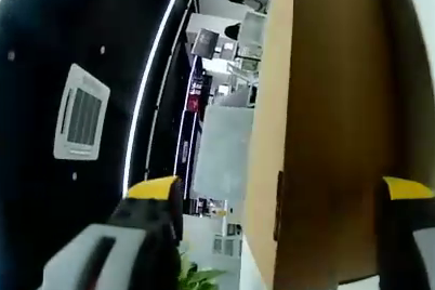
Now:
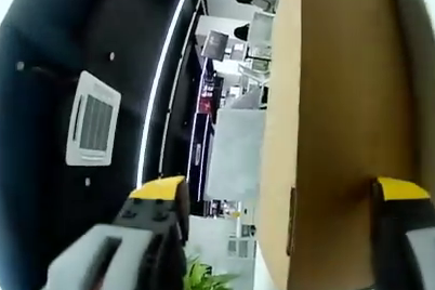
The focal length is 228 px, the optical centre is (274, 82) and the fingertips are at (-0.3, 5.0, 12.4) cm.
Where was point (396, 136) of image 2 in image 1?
[384, 135]
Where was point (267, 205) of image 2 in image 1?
[254, 202]
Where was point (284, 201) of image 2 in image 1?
[270, 198]
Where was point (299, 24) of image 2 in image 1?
[290, 18]
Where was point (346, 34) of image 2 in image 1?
[338, 31]
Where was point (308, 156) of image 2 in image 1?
[294, 155]
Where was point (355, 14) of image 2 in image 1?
[346, 13]
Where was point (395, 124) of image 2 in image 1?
[383, 123]
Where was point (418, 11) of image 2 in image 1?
[407, 12]
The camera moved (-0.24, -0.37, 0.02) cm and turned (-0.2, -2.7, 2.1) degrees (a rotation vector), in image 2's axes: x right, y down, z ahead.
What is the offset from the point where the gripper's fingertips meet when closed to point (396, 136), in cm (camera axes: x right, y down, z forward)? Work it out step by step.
In image 1: (384, 135)
Lens distortion: too large to triangulate
Depth ≈ 13.9 cm
Right of the camera ≈ 8.5 cm
Down from the camera ≈ 3.8 cm
From the fingertips = (right, down, depth) - fingertips = (8.5, 3.8, 13.9) - (-0.3, 5.0, 12.4) = (8.8, -1.2, 1.5) cm
Between the fingers? no
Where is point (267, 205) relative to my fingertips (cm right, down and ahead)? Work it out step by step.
In image 1: (254, 202)
Lens distortion: too large to triangulate
Depth ≈ 19.5 cm
Right of the camera ≈ -0.7 cm
Down from the camera ≈ 11.7 cm
From the fingertips = (right, down, depth) - fingertips = (-0.7, 11.7, 19.5) - (-0.3, 5.0, 12.4) = (-0.4, 6.7, 7.1) cm
Between the fingers? no
